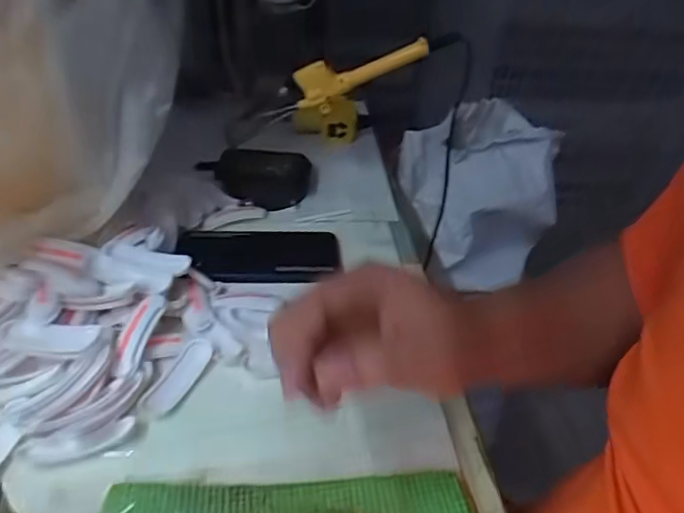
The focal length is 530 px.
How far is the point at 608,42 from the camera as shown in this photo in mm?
1407

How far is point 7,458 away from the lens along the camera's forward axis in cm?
33.4

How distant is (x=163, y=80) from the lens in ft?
1.361

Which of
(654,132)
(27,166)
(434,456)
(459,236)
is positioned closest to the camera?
(434,456)

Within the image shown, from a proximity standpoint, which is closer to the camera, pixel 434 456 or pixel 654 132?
pixel 434 456

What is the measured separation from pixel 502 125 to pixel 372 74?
1.410ft

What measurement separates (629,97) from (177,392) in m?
1.609

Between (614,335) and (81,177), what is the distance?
42.3 cm

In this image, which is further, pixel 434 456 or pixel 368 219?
pixel 368 219

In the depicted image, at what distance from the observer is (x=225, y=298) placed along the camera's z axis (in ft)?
1.518

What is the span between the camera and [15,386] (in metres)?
0.378

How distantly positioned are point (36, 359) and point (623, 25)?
152.9 cm

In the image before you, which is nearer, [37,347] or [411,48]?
[37,347]

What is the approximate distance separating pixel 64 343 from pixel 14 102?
17.6cm

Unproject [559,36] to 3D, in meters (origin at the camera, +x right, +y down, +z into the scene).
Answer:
(0.563, -0.570, 1.377)

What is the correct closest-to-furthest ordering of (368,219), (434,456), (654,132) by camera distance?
(434,456) → (368,219) → (654,132)

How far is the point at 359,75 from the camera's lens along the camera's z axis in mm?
551

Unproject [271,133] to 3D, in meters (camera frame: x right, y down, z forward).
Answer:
(-0.083, -0.143, 0.620)

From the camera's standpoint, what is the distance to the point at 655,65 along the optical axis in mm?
1512

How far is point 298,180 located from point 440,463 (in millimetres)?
372

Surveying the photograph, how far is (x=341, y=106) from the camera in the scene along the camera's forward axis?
2.300 feet

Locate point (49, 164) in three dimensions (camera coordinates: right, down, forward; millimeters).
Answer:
(-229, -72, 416)

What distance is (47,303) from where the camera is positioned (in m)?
0.393
